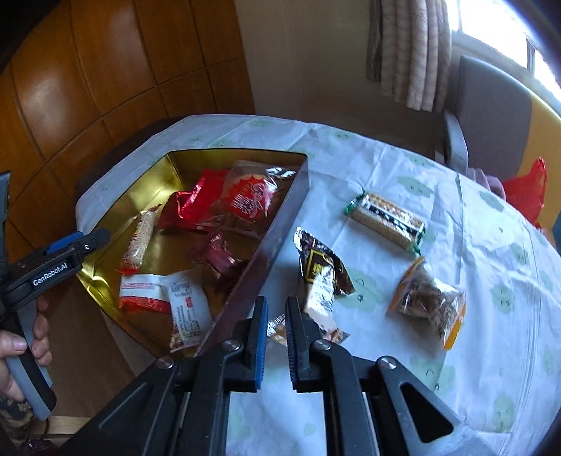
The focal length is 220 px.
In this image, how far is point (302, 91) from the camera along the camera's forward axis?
1.212 meters

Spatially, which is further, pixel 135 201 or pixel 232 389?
pixel 135 201

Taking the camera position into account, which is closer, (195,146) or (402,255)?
(402,255)

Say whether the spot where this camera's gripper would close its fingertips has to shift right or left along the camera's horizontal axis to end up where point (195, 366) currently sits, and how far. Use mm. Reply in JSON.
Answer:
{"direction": "left", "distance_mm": 31}

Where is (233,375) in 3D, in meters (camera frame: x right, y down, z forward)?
(-0.015, 0.045, 0.063)

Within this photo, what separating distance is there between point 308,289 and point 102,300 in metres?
0.250

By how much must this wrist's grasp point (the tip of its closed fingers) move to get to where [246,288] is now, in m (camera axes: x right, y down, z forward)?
(-0.025, -0.001, 0.043)

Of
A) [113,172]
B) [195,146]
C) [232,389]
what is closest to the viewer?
[232,389]

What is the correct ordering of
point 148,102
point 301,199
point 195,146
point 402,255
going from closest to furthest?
point 402,255, point 301,199, point 195,146, point 148,102

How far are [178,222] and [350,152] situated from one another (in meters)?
0.311

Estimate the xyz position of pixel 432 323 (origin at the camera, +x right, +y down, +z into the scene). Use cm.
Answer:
(14.7, 7.4, 15.3)

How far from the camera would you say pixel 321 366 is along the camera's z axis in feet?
0.221

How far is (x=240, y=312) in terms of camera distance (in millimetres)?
173

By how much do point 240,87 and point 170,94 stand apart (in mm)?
609

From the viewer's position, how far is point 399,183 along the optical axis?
293 mm

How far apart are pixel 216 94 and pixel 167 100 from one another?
1.311 ft

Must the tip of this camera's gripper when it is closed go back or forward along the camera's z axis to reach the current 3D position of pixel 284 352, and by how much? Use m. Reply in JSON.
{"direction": "forward", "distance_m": 0.041}

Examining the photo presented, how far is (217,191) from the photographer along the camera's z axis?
0.969ft

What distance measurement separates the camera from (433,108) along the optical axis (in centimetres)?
66.1

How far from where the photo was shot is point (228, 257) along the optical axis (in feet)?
0.668

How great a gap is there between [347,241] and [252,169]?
0.145 meters

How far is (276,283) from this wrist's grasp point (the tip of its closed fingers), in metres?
0.085

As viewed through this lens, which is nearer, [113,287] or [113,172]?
[113,287]

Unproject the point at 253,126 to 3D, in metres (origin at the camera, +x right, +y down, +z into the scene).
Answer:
(-0.055, -0.290, 0.471)

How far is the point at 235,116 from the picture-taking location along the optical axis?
548mm

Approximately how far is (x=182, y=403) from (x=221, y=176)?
0.311 metres

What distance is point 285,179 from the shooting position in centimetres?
24.6
